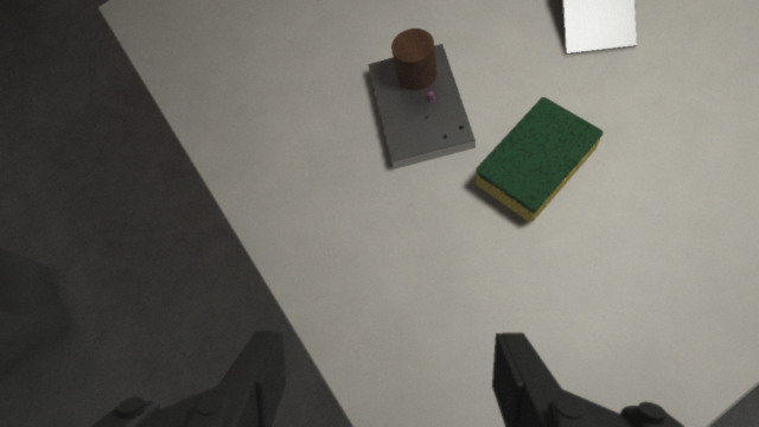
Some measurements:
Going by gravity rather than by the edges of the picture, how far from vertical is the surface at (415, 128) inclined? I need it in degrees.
90 deg.
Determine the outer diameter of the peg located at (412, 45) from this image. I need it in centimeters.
4.3 cm.
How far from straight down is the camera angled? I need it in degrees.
25 deg.
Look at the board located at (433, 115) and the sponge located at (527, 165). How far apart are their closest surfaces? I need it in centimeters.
2.5 cm.
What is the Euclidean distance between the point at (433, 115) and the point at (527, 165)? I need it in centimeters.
11.4 cm.
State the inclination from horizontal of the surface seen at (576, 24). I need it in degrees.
26 deg.
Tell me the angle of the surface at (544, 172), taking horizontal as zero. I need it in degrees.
0 deg.
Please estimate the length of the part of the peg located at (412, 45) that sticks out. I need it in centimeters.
4.5 cm.
